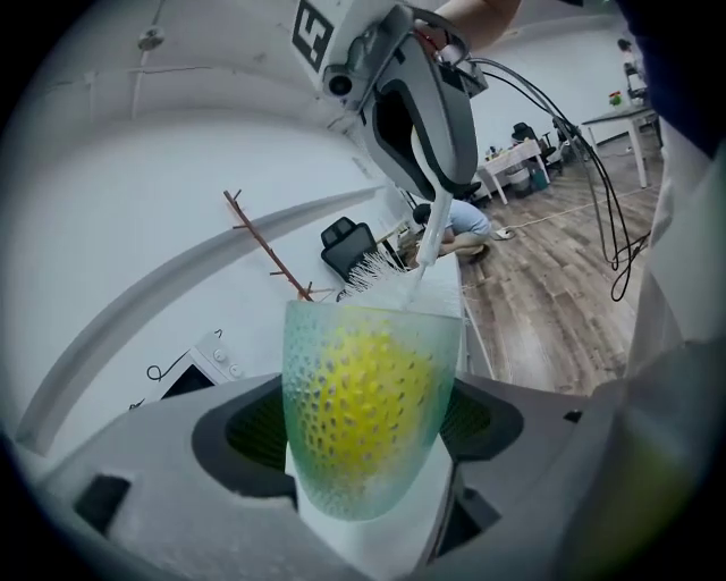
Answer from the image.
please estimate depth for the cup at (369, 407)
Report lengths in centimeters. 4.5 cm.
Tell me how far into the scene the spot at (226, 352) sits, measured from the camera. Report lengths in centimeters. 46.2 cm.
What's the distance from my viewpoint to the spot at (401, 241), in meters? 3.143 m.
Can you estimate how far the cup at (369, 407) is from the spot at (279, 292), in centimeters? 130.1 cm.
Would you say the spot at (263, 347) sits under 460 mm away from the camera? Nope.
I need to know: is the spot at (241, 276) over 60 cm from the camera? Yep.
